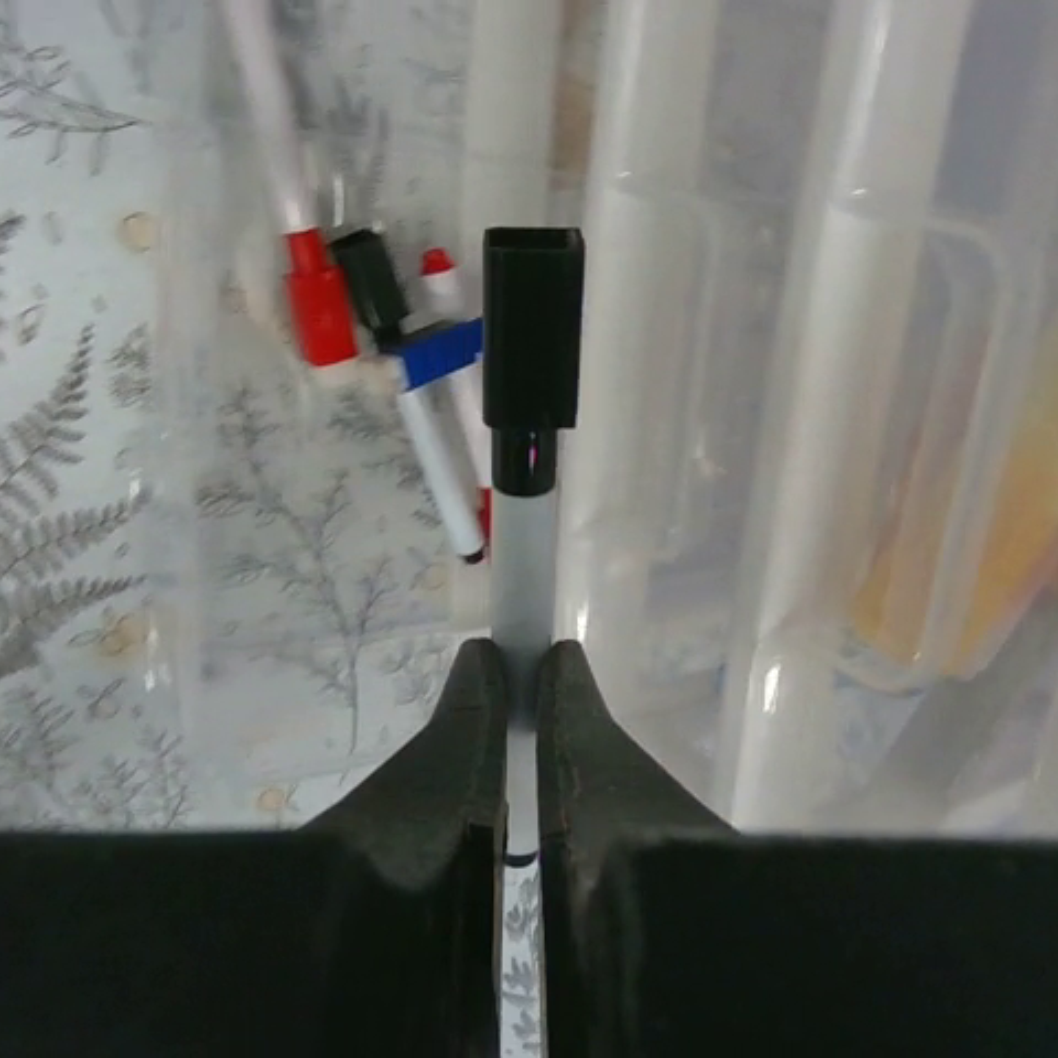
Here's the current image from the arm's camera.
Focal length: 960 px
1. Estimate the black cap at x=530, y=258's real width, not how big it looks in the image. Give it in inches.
I'd estimate 0.4 in.
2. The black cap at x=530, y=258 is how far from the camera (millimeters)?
About 111 mm.
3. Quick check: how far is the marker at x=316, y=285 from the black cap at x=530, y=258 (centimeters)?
Around 14.2 cm.
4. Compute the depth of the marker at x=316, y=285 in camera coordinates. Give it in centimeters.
That's 23.8 cm.
